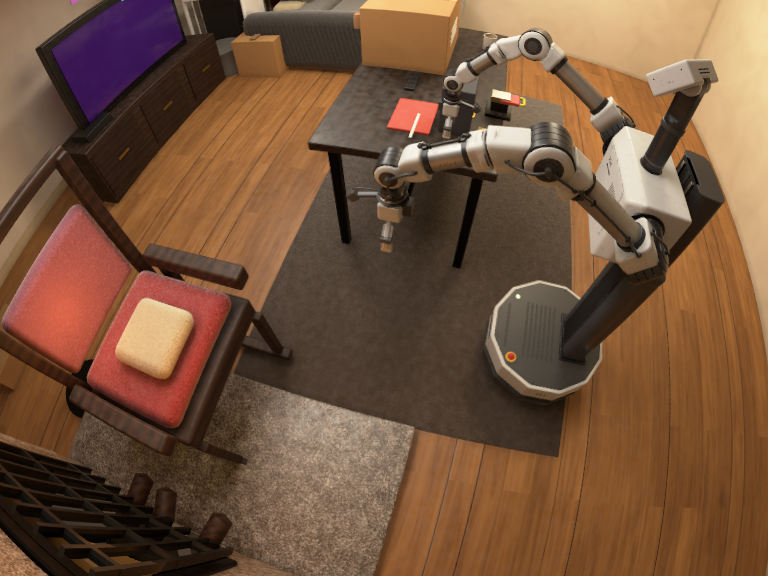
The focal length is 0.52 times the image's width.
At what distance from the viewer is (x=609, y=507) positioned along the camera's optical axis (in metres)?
1.48

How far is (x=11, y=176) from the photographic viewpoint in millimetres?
2057

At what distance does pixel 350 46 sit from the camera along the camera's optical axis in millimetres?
2982

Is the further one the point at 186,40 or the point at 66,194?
the point at 186,40

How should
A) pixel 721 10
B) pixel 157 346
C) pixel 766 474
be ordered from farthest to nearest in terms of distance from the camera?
pixel 721 10 → pixel 766 474 → pixel 157 346

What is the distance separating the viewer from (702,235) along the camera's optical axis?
2.30 m

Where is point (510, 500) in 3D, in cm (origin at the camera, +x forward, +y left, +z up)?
(153.8, -56.5, -95.0)

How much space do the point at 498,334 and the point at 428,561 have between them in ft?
3.45

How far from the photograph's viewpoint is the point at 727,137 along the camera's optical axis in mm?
2488

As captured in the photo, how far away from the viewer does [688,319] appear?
77.27 inches

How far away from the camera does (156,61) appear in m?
2.56

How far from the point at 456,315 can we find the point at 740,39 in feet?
12.51

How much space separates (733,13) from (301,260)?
15.055 feet

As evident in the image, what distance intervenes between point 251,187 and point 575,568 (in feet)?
9.46

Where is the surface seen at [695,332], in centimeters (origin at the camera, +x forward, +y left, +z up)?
(191.6, -192.4, -27.5)

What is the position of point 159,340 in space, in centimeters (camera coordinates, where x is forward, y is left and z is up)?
(117.7, 75.2, -17.6)

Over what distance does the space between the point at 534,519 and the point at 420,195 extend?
1.93m

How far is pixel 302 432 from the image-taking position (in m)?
1.66

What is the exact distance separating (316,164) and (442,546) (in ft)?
7.84

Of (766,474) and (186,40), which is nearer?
(766,474)

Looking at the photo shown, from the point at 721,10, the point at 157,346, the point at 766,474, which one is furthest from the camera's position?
the point at 721,10

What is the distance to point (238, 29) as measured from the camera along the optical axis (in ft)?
10.85

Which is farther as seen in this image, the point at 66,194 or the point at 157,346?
the point at 66,194
